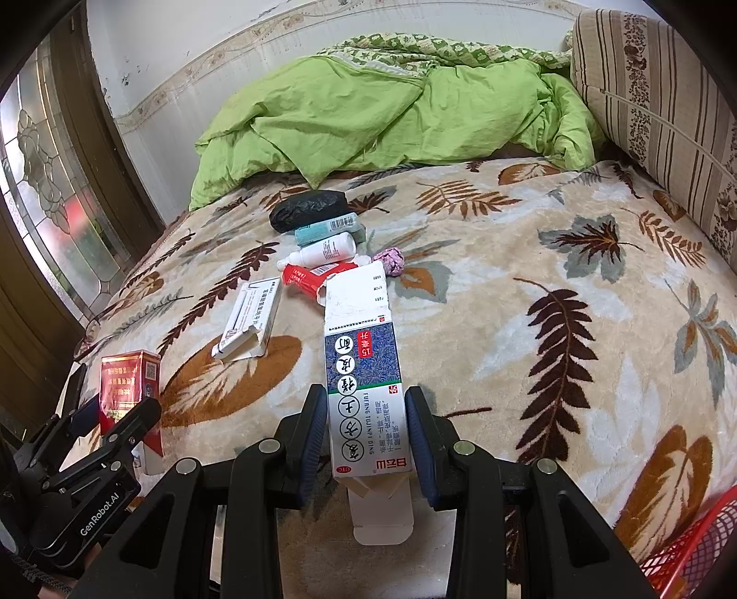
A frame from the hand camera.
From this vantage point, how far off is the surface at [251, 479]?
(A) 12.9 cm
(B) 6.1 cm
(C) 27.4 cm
(B)
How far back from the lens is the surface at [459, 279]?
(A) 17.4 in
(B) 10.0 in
(B)
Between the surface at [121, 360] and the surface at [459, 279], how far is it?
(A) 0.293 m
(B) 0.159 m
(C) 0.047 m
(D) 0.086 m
(A)
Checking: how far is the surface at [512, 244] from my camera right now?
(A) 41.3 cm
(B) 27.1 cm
(B)
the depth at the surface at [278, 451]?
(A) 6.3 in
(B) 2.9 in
(B)
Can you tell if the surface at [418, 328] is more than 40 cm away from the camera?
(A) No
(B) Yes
(A)
